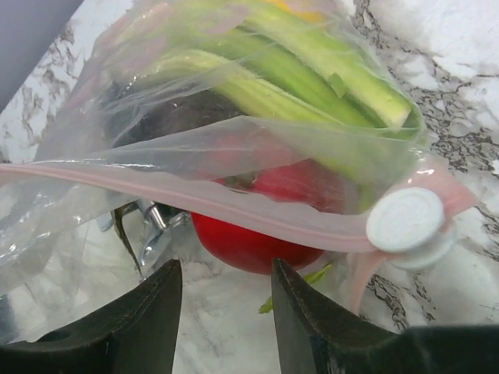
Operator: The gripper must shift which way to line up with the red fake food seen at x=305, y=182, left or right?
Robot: Right.
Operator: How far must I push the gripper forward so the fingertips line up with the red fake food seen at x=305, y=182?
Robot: 3 cm.
